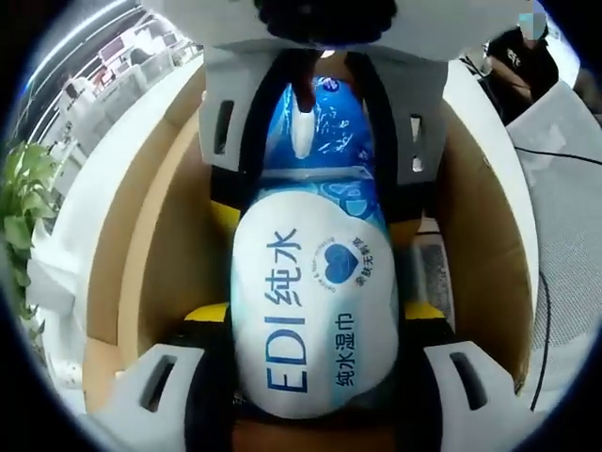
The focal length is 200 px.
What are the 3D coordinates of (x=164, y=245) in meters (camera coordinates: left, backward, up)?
(0.060, -0.066, -0.011)

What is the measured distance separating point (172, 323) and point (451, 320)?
14.8 cm

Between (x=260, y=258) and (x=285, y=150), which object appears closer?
(x=260, y=258)

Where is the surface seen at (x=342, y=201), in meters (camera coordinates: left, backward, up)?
(-0.016, -0.098, 0.008)

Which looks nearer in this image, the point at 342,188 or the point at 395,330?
the point at 395,330

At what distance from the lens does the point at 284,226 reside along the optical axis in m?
0.090

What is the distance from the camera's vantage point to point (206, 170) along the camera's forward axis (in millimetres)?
92

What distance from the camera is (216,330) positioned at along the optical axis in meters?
0.070

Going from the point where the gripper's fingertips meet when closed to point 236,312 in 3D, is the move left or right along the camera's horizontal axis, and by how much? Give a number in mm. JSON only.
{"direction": "left", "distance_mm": 31}

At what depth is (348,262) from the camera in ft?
0.263

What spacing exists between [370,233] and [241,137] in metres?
0.070

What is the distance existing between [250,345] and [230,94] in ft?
0.339

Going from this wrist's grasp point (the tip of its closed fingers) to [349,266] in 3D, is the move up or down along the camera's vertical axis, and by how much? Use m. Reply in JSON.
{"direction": "up", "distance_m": 0.031}

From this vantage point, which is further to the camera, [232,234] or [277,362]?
[232,234]

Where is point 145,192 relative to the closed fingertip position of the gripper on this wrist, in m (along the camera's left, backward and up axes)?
(0.175, -0.036, 0.079)

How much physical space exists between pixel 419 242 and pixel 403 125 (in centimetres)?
7.5

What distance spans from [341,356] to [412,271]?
0.218ft

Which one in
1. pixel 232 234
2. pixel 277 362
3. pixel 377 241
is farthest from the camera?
pixel 232 234

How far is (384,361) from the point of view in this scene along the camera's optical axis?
0.206 feet

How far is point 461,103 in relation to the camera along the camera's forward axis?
0.239 meters

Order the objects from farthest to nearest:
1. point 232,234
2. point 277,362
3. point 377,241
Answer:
1. point 232,234
2. point 377,241
3. point 277,362

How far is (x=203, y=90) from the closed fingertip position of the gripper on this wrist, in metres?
0.250

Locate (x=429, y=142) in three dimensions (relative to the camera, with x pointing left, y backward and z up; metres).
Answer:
(-0.050, -0.068, 0.032)

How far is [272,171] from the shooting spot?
11.5 centimetres

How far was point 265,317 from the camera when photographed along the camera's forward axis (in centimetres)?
7.4

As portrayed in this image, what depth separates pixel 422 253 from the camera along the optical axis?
4.22 inches

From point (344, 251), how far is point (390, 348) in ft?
0.158
